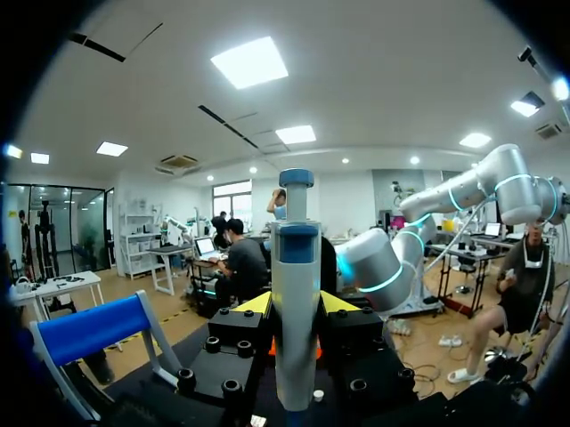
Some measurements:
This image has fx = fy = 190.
[INFO] the spot at 353,84/the spot at 368,271 farther from lens: The spot at 353,84
[INFO] larger camera distance the spot at 257,194 or the spot at 220,305: The spot at 257,194
[INFO] the spot at 214,211 vs the spot at 366,99 nearer camera: The spot at 366,99
[INFO] the spot at 443,302 camera range: 1.73 m
[INFO] the spot at 368,271 distance from the spot at 353,84: 2.21 m
